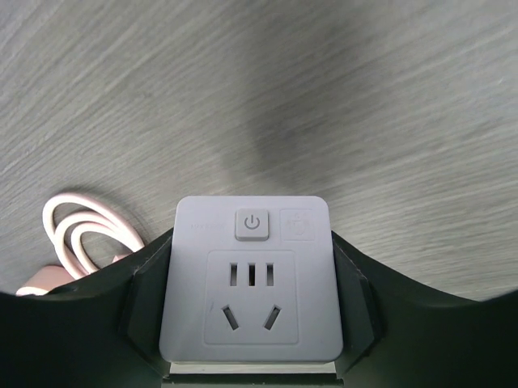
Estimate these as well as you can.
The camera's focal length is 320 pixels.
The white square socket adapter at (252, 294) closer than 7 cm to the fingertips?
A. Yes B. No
A
